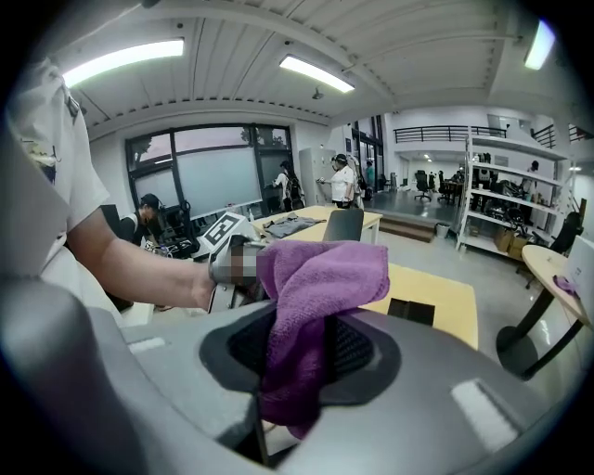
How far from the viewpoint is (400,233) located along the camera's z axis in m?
2.439

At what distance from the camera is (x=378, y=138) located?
17.984ft

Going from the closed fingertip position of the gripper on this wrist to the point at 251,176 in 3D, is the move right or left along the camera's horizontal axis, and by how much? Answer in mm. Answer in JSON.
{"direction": "left", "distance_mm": 1109}

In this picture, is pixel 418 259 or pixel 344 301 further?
pixel 418 259

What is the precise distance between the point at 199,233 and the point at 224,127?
89.46 inches

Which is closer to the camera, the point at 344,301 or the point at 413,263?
the point at 344,301

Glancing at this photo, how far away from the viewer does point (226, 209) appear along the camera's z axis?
2640 millimetres

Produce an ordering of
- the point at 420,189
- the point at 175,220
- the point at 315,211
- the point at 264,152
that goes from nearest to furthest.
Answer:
the point at 315,211, the point at 175,220, the point at 264,152, the point at 420,189

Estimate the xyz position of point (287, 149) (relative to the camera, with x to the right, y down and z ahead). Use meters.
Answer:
(-0.352, -2.169, 3.227)

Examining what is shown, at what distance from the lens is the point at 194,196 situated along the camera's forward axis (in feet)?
7.554

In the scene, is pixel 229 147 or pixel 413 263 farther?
pixel 229 147

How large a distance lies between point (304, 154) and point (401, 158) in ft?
21.945

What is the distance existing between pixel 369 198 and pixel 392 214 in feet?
6.400

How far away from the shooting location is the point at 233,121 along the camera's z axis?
2260 mm

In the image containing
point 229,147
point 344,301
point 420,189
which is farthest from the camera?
point 420,189

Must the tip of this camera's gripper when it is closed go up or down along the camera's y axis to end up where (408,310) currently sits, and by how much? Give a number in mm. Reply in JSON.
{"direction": "down", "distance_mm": 132}

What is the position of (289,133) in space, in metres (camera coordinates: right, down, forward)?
(-0.307, -2.610, 3.114)

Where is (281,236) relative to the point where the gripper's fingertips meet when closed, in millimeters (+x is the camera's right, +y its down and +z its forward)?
(-128, -48, 861)

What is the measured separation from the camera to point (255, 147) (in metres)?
2.762

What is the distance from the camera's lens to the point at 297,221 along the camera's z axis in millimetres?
1212

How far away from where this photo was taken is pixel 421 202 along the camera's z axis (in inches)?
150.19

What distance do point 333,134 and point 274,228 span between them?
4.069 metres

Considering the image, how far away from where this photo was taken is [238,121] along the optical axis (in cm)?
235.7

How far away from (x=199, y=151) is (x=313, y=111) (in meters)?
2.812

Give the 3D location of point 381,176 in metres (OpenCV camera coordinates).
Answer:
(4.059, -2.954, 6.205)

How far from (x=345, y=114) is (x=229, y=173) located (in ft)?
10.697

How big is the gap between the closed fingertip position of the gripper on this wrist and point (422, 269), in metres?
2.203
